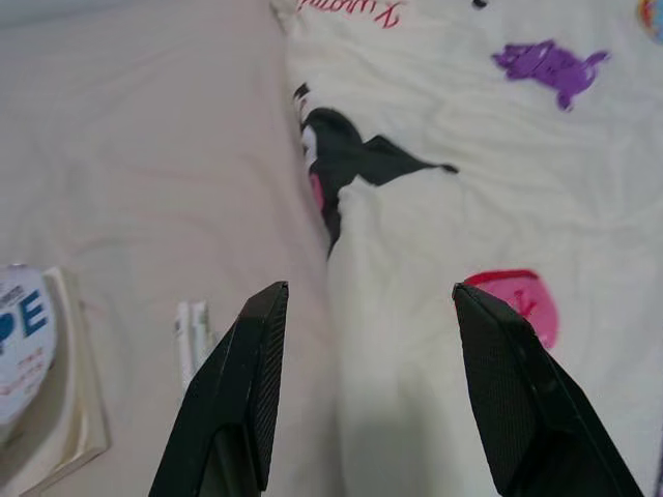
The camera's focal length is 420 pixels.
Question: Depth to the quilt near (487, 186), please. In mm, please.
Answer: Somewhere near 371 mm.

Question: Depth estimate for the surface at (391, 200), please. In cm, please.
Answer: Maybe 37.2 cm.

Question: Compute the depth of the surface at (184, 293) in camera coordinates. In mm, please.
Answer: Around 409 mm.

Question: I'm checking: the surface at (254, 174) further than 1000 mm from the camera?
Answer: No

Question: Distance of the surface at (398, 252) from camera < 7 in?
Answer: No

